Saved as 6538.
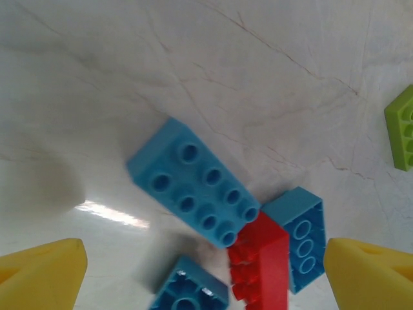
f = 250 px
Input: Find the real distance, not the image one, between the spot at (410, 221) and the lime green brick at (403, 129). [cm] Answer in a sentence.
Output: The distance is about 13.2 cm.
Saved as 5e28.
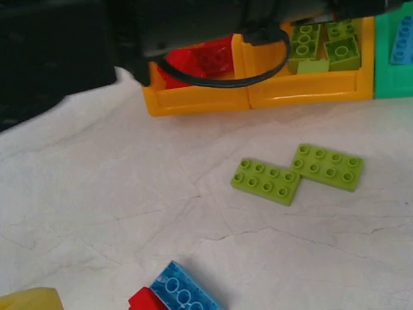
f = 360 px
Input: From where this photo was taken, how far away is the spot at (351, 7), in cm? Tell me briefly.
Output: Looks like 18.3 cm.
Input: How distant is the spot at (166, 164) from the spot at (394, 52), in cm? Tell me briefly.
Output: Roughly 26.6 cm.
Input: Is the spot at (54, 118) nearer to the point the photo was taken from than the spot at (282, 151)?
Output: no
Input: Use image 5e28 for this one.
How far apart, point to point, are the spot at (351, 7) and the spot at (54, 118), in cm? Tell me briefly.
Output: 44.7 cm
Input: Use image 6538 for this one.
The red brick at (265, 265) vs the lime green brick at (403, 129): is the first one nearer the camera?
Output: yes
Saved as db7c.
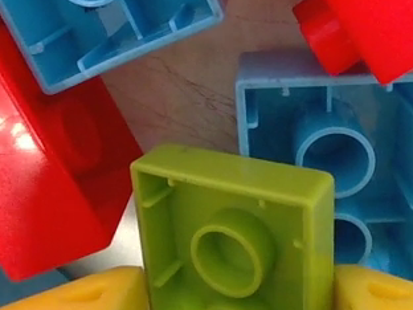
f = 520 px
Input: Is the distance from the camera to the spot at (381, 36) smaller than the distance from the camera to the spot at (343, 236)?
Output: yes
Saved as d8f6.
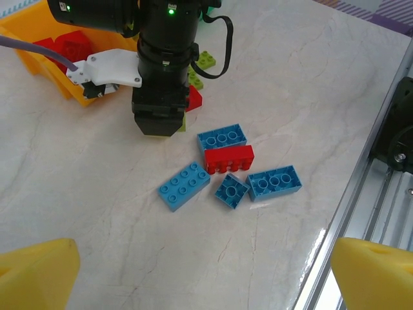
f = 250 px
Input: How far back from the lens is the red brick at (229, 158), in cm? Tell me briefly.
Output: Estimated at 32.6 cm.
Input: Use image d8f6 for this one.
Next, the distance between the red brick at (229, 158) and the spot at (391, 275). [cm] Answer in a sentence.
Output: The distance is about 26.3 cm.
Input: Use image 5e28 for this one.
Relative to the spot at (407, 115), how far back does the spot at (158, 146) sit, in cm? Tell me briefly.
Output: 9.6 cm behind.
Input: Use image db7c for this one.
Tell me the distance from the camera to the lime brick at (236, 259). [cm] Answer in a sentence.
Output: It's roughly 8.8 cm from the lens.
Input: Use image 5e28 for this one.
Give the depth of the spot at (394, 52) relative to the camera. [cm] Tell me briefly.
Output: About 34.6 cm from the camera.
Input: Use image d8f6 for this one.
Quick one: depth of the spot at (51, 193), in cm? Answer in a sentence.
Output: It's 32.7 cm away.
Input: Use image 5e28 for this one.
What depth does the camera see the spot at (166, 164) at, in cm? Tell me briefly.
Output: About 41.5 cm.
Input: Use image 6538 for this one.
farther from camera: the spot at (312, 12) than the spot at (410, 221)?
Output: no
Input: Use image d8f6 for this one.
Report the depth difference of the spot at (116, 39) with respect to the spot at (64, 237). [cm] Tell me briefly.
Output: Close to 8.7 cm.
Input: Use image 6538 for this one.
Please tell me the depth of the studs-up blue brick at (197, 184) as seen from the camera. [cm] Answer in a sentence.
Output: Its depth is about 11.2 cm.
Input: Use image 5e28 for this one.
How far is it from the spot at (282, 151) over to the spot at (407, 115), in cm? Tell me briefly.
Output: 12.5 cm or so.
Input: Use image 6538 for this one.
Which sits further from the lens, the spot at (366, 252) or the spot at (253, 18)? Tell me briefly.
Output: The spot at (253, 18).
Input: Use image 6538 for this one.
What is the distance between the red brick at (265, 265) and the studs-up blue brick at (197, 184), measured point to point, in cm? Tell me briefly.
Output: Estimated: 5.9 cm.
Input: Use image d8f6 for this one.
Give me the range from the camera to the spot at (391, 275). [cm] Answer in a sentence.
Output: It's 6.5 cm away.
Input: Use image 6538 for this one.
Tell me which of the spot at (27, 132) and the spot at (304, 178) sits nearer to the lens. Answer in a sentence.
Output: The spot at (27, 132) is nearer.
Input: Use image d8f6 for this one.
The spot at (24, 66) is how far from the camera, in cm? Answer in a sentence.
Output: It's 44.0 cm away.
